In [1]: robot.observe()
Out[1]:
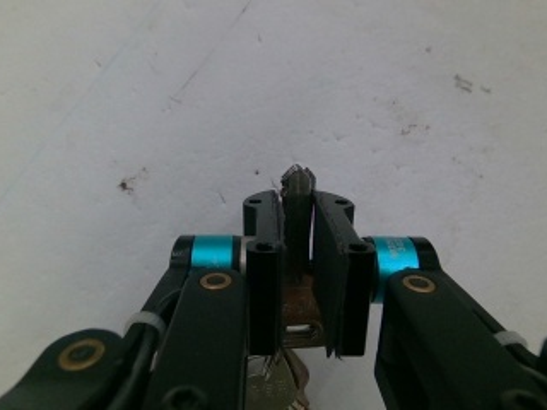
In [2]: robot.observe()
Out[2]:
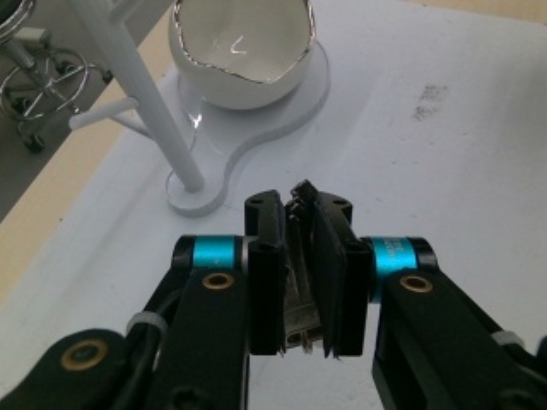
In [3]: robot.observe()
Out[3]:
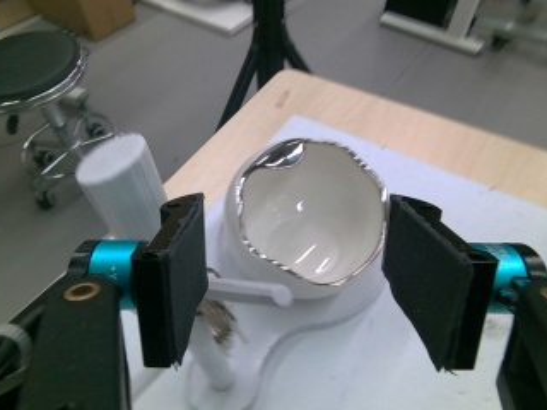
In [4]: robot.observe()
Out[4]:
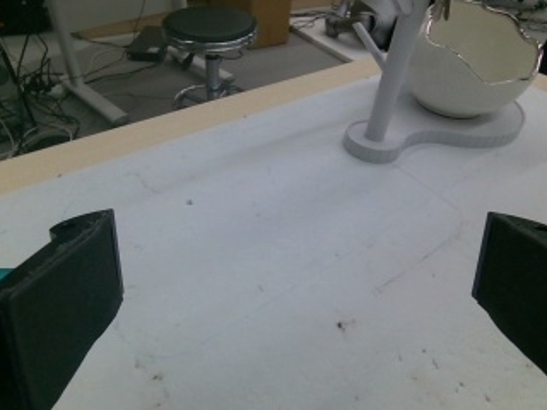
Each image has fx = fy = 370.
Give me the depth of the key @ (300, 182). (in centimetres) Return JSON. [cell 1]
{"estimate_cm": 11.5}
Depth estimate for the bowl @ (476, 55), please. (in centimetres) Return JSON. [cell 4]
{"estimate_cm": 43.8}
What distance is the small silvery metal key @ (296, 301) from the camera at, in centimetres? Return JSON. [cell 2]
{"estimate_cm": 10.6}
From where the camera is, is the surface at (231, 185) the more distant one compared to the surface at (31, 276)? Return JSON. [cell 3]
{"estimate": false}
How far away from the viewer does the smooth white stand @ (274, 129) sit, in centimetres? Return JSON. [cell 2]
{"estimate_cm": 36.6}
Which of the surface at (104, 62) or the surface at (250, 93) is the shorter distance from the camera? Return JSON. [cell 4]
{"estimate": "surface at (250, 93)"}
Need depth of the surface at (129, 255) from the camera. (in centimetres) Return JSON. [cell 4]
{"estimate_cm": 26.8}
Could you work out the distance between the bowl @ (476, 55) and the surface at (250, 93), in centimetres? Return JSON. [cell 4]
{"estimate_cm": 27.2}
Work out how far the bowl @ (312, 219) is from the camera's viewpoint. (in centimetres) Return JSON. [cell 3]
{"estimate_cm": 34.6}
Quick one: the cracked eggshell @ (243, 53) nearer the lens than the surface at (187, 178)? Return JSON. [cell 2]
{"estimate": false}
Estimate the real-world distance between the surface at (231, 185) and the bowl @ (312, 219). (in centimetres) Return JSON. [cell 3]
{"estimate_cm": 9.3}
